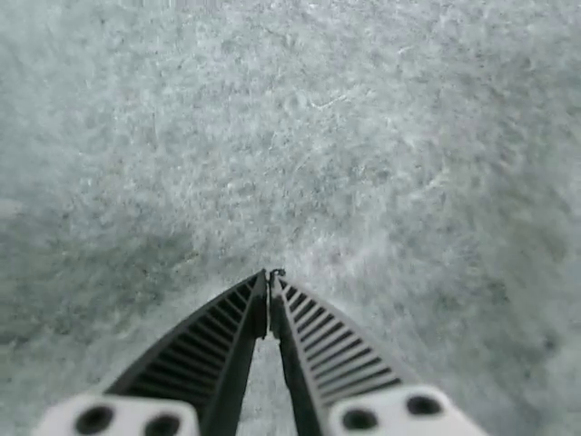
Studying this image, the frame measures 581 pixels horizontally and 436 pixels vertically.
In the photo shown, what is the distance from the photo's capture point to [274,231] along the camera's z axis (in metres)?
0.185

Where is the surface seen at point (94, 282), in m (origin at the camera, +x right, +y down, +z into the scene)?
(-0.083, 0.027, 0.174)

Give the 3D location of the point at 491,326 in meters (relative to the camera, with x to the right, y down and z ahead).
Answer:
(0.088, 0.048, 0.180)

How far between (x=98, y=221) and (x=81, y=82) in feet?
0.233

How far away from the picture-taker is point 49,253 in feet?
0.576

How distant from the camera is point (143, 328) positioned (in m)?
0.170

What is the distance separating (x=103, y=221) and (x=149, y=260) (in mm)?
27

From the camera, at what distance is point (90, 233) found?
17.9cm

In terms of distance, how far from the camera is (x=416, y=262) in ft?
0.609

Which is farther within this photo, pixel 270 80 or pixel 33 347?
pixel 270 80

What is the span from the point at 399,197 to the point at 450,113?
5.5cm

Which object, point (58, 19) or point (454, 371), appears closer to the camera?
point (454, 371)

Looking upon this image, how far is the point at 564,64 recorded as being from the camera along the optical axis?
0.223m

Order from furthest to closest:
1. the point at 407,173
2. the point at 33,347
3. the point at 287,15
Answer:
the point at 287,15 > the point at 407,173 > the point at 33,347

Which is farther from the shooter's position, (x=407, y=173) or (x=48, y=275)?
(x=407, y=173)

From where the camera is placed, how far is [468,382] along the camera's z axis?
17.4cm

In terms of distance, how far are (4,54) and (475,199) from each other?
0.239 m

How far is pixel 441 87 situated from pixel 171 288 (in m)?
0.166

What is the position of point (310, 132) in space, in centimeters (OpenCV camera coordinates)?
(1.0, -4.2, 19.9)

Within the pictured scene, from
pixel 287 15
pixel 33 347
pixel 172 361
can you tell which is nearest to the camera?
pixel 172 361

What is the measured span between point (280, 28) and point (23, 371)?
0.646 feet

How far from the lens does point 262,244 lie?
7.19 inches

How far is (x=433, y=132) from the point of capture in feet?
0.670
